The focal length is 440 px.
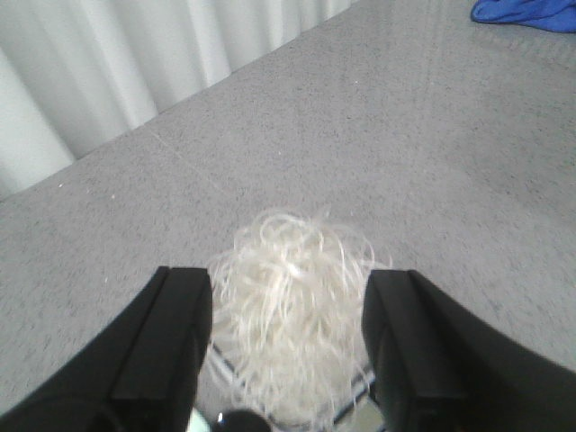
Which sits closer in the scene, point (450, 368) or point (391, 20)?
point (450, 368)

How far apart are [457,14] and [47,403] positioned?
81.9cm

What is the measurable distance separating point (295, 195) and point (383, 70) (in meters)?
0.27

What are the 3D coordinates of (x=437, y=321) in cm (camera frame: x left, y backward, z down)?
(-3.0, -9.0, 2.6)

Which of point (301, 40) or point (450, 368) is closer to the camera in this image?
point (450, 368)

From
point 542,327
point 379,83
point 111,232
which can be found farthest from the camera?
point 379,83

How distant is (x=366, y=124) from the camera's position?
577mm

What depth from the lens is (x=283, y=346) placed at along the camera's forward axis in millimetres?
348

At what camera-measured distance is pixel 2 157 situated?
533 millimetres

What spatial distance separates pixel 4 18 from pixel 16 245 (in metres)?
0.24

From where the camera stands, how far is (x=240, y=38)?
684 millimetres

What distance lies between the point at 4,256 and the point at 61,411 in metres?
0.50

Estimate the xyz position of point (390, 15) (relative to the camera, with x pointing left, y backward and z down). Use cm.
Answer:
(-17.5, -76.6, -31.1)

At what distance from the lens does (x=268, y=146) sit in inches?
22.33

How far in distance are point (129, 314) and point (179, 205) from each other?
43.2 cm

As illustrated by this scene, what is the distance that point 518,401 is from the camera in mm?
64

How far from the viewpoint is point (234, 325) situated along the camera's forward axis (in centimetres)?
36.3

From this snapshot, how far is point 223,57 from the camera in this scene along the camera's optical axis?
2.185 ft

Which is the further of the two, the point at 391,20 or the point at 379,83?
the point at 391,20

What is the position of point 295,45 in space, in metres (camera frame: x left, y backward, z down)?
(-0.011, -0.732, -0.249)

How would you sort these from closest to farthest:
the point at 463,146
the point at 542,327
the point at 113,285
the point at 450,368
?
the point at 450,368, the point at 542,327, the point at 113,285, the point at 463,146

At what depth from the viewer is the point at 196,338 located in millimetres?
97
